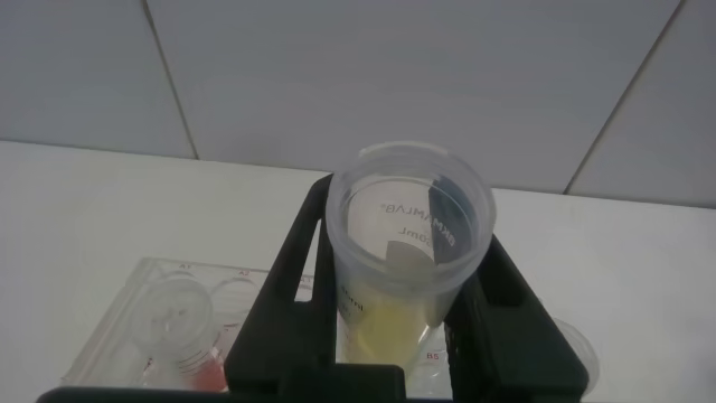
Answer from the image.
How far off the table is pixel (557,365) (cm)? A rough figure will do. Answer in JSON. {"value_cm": 19}
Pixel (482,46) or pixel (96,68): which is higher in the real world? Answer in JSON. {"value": "pixel (482,46)"}
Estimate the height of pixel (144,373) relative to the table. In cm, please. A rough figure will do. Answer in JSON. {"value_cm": 0}
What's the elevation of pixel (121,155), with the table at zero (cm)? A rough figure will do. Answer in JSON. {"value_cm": 0}
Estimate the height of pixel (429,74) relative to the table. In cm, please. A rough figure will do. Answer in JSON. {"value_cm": 12}
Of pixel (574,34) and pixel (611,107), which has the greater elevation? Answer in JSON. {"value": "pixel (574,34)"}
